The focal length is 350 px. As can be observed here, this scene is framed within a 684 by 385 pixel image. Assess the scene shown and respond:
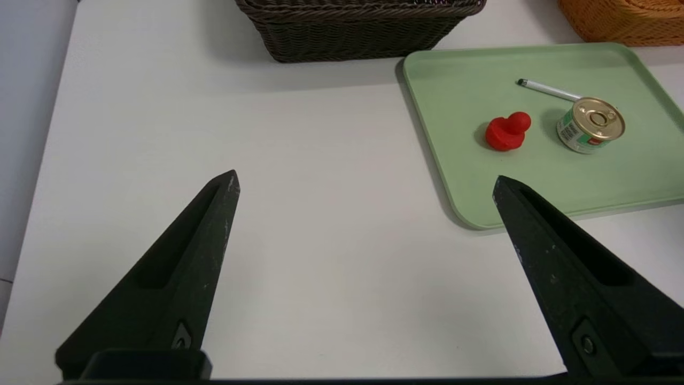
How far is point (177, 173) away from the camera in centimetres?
36.8

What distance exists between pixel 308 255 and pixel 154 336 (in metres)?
0.277

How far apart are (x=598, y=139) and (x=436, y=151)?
193 millimetres

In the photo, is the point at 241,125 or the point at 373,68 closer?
the point at 241,125

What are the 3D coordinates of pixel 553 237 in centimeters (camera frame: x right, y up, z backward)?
(5.7, -1.1, -9.1)

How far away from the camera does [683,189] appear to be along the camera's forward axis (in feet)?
1.369

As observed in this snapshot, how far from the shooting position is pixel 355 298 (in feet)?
1.064

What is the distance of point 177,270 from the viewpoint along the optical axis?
78mm

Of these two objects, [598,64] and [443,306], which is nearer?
[443,306]

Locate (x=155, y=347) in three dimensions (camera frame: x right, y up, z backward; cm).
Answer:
(-3.5, -2.9, -6.4)

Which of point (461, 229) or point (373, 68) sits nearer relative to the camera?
point (461, 229)

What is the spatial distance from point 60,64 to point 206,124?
21.5 centimetres

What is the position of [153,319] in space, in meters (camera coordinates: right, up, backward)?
(-0.037, -0.024, -0.067)

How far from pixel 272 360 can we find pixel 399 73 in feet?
1.243

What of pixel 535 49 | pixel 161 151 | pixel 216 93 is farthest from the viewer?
pixel 535 49

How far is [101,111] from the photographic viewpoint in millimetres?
396

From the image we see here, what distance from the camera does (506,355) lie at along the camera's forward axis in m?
0.312

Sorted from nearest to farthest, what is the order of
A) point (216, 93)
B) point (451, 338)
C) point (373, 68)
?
point (451, 338) → point (216, 93) → point (373, 68)

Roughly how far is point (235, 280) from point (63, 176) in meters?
0.218

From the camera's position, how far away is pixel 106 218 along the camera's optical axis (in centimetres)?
33.8

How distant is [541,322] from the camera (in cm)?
32.9

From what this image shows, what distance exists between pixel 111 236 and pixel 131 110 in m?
0.158

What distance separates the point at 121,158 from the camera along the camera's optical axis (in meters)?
0.371
